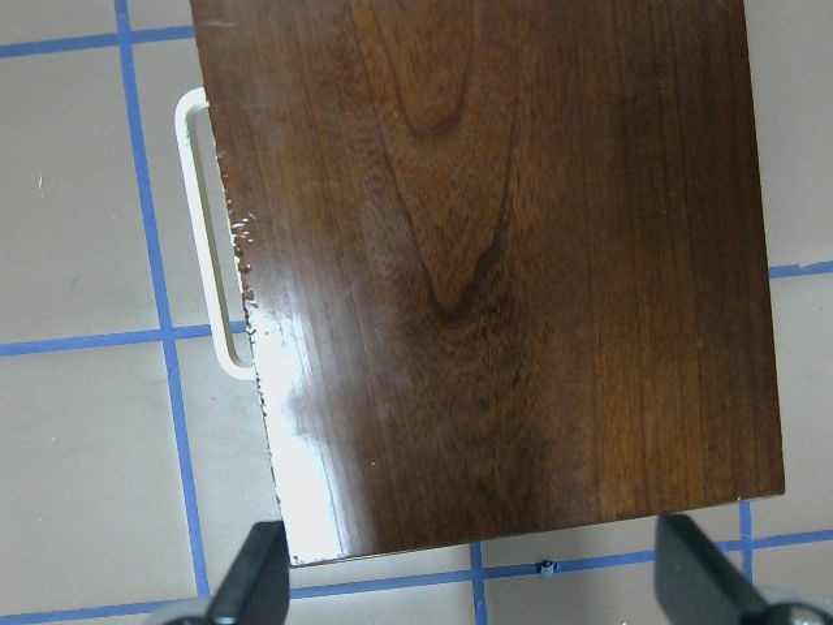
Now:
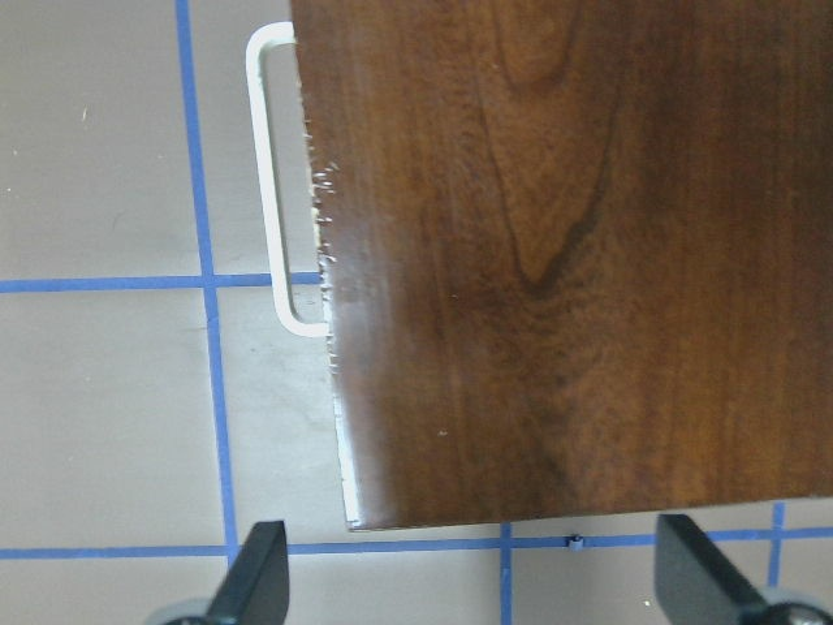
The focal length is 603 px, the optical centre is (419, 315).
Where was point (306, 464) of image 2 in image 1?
[273, 508]
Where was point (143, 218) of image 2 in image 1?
[101, 277]
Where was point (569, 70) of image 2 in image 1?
[464, 114]
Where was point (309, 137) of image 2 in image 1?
[225, 191]
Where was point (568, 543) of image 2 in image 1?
[539, 570]
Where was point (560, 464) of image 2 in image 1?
[491, 485]
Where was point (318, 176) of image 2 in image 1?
[237, 226]
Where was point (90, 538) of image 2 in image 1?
[62, 598]
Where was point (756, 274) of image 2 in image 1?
[660, 289]
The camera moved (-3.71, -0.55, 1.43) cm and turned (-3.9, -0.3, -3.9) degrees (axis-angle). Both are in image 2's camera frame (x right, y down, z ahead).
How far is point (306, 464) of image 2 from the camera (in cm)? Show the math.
Match in image 1: (273, 508)
Lens distortion: small
With the camera's turn undone = (273, 508) rotated by (3.9, 0.3, 3.9) degrees = (268, 453)
Parallax in x = 268 - 306 = -38 px
Pixels from centre = 268 - 419 = -151 px
Depth = (focal length * move right - pixels from centre * move ahead) / parallax = (603 * (-3.71) - (-151) * 1.43) / (-38) = (-2237.13 - (-215.93)) / (-38) = -2021.2 / (-38) = 53.2 cm
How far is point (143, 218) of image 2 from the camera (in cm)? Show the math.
Match in image 1: (101, 277)
Lens distortion: small
With the camera's turn undone = (101, 277) rotated by (3.9, 0.3, 3.9) degrees = (107, 214)
Parallax in x = 107 - 143 = -36 px
Pixels from centre = 107 - 419 = -312 px
Depth = (focal length * move right - pixels from centre * move ahead) / parallax = (603 * (-3.71) - (-312) * 1.43) / (-36) = (-2237.13 - (-446.16)) / (-36) = -1790.97 / (-36) = 49.7 cm
